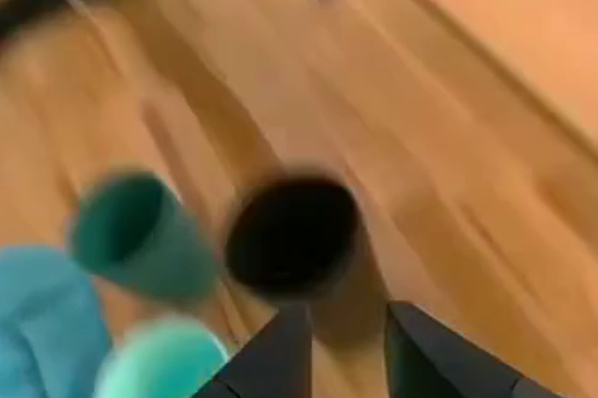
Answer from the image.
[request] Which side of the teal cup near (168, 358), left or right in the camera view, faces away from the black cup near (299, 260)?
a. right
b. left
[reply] b
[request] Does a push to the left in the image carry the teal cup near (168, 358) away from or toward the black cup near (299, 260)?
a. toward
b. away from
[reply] b
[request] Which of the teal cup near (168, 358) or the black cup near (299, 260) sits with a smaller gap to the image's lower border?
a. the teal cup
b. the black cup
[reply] a
